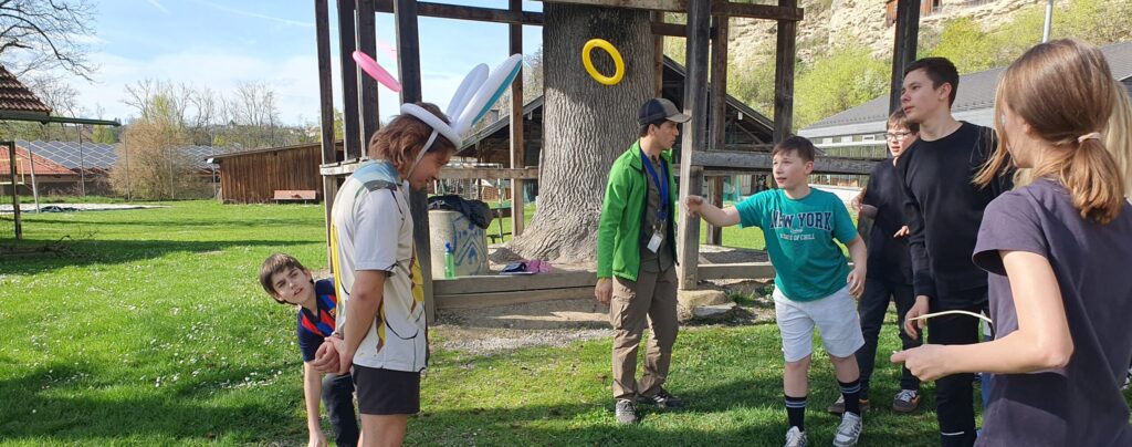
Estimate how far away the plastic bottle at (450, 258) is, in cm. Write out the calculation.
Edges: (449, 241), (450, 278)
True span ≈ 37.5 cm
Span in the image = sqrt((450 - 449)^2 + (278 - 241)^2) = 37 px
Focal length ≈ 610 px
Distance from the camera = focal length * true span / span in the image = 610 * 37.5 / 37 = 618.2 cm
